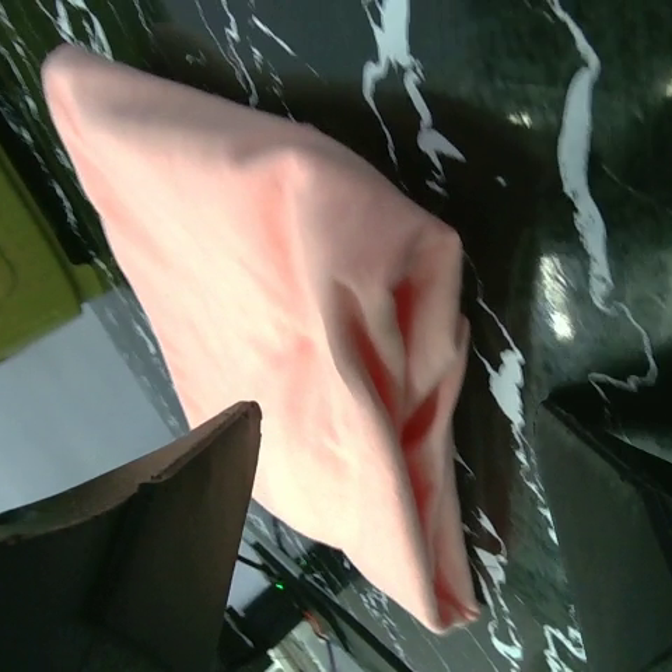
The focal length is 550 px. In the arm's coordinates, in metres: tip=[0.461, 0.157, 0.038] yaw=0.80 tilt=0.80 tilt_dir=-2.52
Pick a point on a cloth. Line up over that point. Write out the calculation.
Cloth: at (255, 279)
Going straight down, the gripper lands at: (402, 408)
Offset right in the image ≈ -0.061 m
Offset up in the image ≈ 0.015 m
Image right, in the arm's axes = (cos(yaw), sin(yaw)) = (cos(0.80), sin(0.80)) = (0.697, 0.717)
Image up, in the arm's axes = (-sin(yaw), cos(yaw)) = (-0.717, 0.697)
Move = offset right × image right + offset up × image up = -0.061 × (0.697, 0.717) + 0.015 × (-0.717, 0.697) = (-0.053, -0.033) m
Goal = tip + move = (0.461, 0.157) + (-0.053, -0.033) = (0.408, 0.124) m
Distance to move = √((-0.053)² + (-0.033)²) = 0.062 m
Lined up before the move (within 0.02 m)? 0.062 ≥ 0.02, so no
